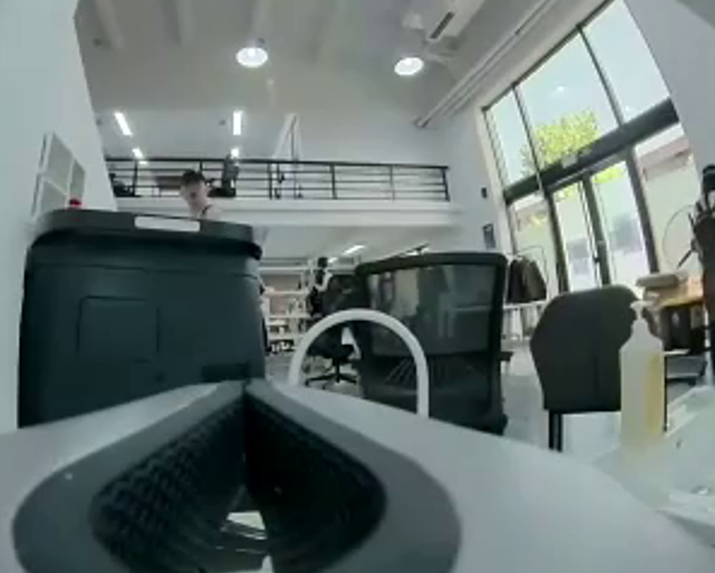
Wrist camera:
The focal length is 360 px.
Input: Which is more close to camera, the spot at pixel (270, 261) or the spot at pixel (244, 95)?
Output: It's the spot at pixel (244, 95).
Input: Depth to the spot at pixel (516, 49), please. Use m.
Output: That's 5.07 m.
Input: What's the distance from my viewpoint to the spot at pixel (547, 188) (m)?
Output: Close to 5.82 m.
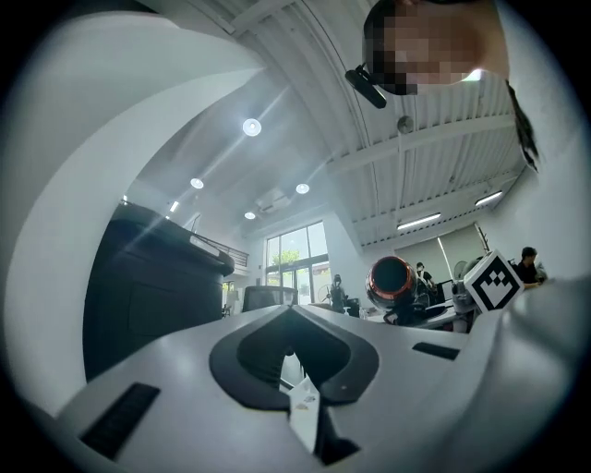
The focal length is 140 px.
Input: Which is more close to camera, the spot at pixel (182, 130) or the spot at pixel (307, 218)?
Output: It's the spot at pixel (182, 130).
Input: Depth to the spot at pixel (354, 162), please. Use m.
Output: That's 1.64 m.
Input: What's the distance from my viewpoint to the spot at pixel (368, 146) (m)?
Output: Close to 1.55 m.
